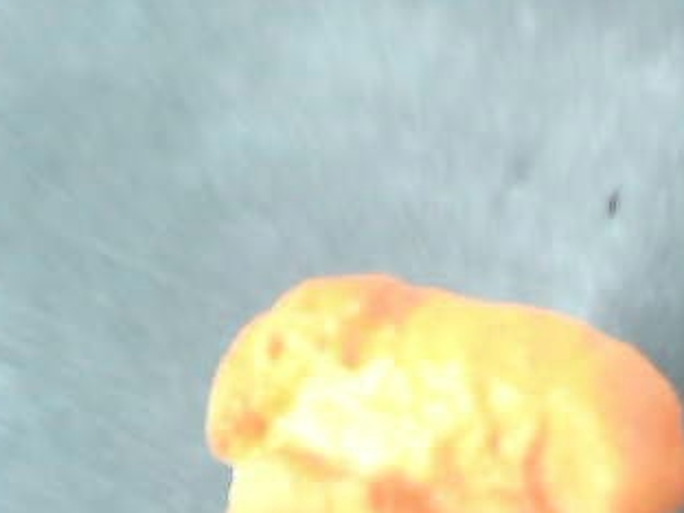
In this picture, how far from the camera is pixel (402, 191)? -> About 0.245 m
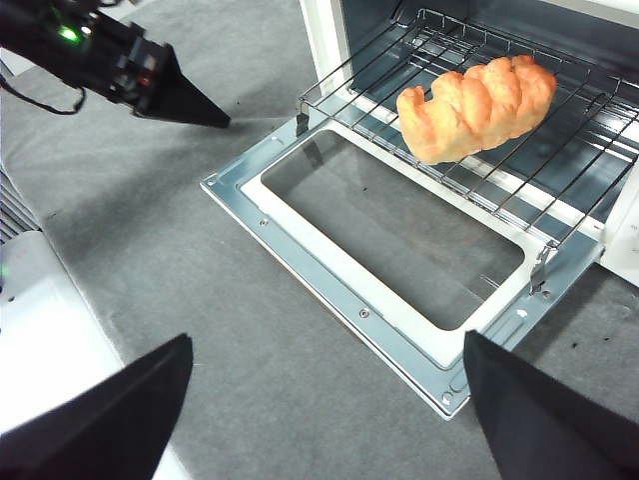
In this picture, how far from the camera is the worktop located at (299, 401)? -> About 0.326 m
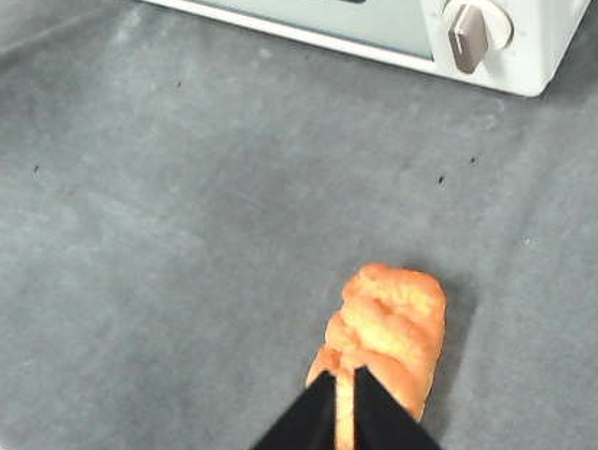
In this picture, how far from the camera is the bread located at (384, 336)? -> About 0.316 m
